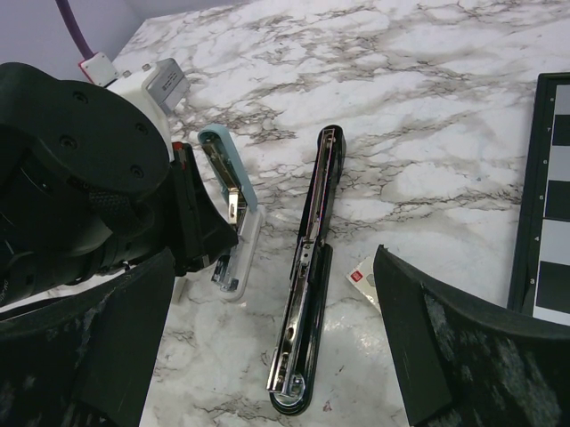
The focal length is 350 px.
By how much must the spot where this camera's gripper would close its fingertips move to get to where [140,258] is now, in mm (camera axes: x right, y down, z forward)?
(-94, 10, 88)

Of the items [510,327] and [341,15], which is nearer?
[510,327]

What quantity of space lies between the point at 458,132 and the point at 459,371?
337mm

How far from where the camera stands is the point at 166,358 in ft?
1.16

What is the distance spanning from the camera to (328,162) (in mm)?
367

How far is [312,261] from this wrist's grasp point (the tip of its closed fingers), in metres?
0.17

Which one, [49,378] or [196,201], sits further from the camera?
[196,201]

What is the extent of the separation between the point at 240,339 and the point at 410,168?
0.789ft

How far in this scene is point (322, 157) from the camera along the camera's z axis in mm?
373

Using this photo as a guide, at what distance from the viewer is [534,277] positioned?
0.25 metres

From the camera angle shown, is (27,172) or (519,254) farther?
(519,254)

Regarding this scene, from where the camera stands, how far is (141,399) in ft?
0.38

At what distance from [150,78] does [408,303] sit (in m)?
0.21

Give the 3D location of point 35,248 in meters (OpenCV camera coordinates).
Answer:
(-0.112, 0.015, 0.154)

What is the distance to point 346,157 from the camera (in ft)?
1.30

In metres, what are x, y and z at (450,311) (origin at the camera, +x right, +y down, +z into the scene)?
(0.039, 0.023, 0.083)

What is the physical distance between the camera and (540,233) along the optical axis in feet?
0.87

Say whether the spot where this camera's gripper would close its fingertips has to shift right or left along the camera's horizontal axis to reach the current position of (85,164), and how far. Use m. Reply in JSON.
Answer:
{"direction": "left", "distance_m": 0.069}

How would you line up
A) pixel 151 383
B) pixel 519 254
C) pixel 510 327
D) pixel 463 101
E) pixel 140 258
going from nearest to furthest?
pixel 510 327
pixel 140 258
pixel 519 254
pixel 151 383
pixel 463 101

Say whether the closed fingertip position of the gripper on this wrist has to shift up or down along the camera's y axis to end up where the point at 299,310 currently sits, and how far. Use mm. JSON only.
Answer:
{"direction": "down", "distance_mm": 62}

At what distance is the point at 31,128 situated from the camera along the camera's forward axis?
4.73 inches

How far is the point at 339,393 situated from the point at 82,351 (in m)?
0.24

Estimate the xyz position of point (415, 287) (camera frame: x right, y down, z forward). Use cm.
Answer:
(3.7, 2.1, 10.2)

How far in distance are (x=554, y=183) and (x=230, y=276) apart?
29.7 centimetres

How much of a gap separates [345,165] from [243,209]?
12.4cm

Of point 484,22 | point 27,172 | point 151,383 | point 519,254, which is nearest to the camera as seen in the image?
point 27,172

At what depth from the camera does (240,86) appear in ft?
1.78
